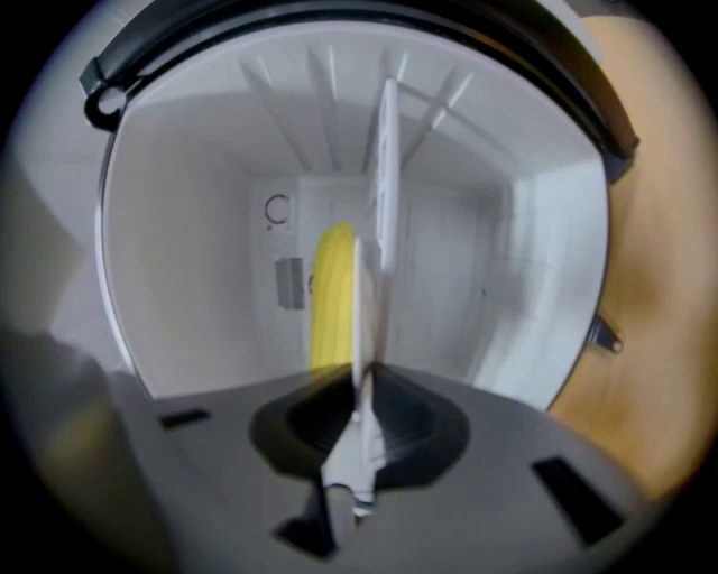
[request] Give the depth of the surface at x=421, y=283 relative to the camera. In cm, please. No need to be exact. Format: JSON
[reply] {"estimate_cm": 28}
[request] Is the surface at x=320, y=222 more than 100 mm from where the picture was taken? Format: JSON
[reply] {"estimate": true}
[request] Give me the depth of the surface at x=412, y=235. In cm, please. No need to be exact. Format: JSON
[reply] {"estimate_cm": 26}
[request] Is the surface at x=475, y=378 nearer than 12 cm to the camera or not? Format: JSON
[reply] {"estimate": false}
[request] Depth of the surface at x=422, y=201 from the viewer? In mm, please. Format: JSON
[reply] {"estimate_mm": 243}
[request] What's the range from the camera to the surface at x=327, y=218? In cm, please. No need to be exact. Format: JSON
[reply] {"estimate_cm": 24}
